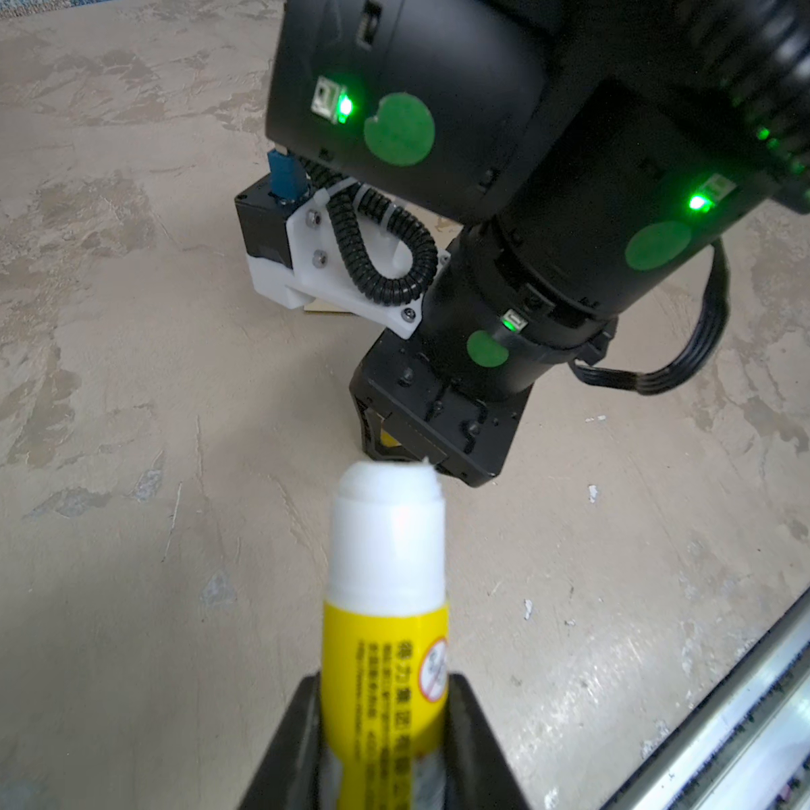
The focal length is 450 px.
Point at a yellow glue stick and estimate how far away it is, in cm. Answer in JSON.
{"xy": [385, 596], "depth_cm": 7.8}
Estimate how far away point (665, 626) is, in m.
0.254
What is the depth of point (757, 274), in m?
0.380
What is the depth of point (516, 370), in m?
0.160
